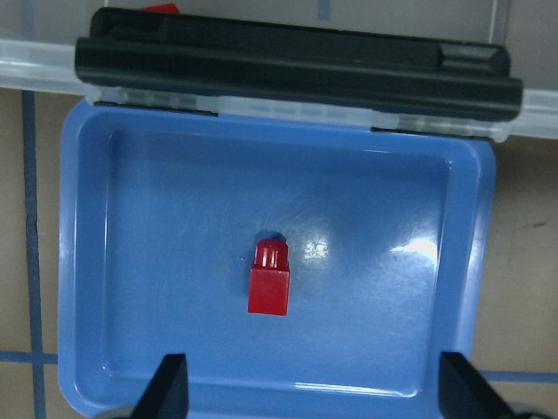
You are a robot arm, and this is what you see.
Question: what depth is the spot at pixel [29, 358] at
In inches, please. Round it.
Answer: It's roughly 14 inches from the lens.

Question: In this picture, how far from the camera is the small red plastic block seen at [267, 288]? In inches, please. Round it. It may not be in the frame, in which case answer 'N/A'.
Answer: It's roughly 13 inches from the lens.

Question: Give the pixel coordinates of the black plastic latch bar. It may not be in the frame, in which case answer 'N/A'.
Answer: [290, 61]

Question: From the camera, how far is the spot at pixel [100, 312]? In inches, please. Round it.
Answer: Its depth is about 14 inches.

